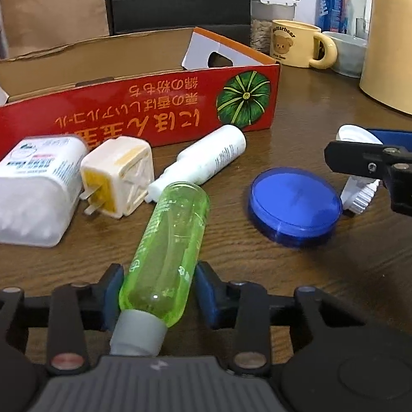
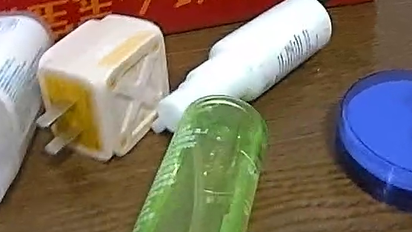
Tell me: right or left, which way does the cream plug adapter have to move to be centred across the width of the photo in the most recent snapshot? Right.
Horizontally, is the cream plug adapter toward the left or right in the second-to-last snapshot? Left.
